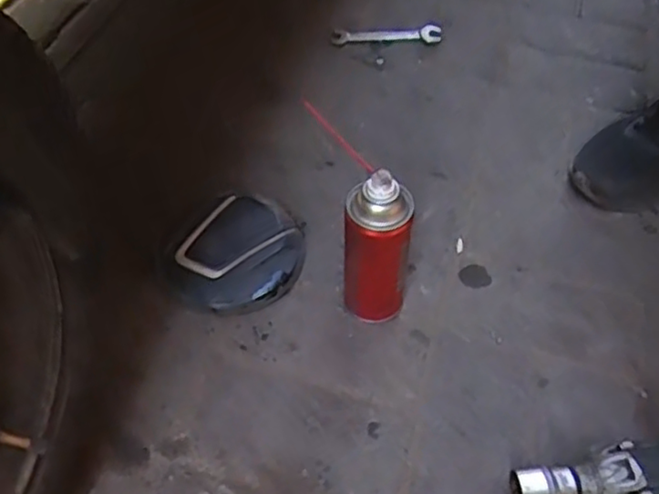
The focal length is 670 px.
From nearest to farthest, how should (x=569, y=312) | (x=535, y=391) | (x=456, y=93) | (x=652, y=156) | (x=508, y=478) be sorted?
(x=508, y=478) → (x=535, y=391) → (x=569, y=312) → (x=652, y=156) → (x=456, y=93)

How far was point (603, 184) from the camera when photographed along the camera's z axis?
0.750 m

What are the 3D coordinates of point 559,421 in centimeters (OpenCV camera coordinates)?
(20.7, 15.8, 61.1)

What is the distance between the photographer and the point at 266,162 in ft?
2.586

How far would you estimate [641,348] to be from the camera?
2.192 ft

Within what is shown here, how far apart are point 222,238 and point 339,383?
18.9 cm

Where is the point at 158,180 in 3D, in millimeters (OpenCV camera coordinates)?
(-199, -78, 780)

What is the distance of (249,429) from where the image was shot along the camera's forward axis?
0.595 metres

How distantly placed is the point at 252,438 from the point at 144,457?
93 mm

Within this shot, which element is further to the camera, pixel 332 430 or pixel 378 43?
pixel 378 43

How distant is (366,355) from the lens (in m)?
0.645

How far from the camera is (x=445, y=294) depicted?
69.2 centimetres

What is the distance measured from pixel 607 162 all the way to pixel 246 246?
1.375ft

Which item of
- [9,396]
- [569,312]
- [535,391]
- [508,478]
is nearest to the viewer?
[9,396]

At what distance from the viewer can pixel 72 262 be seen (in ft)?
1.413

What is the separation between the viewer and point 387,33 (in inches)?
37.74

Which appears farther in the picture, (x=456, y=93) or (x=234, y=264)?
(x=456, y=93)

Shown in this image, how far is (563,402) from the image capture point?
0.623m

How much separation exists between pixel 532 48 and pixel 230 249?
551 millimetres

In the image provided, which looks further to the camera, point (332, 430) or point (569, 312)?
point (569, 312)

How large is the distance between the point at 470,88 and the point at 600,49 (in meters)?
0.209

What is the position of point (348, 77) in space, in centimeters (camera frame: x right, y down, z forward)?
(2.5, -22.6, 90.3)

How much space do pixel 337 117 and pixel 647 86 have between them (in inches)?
17.25
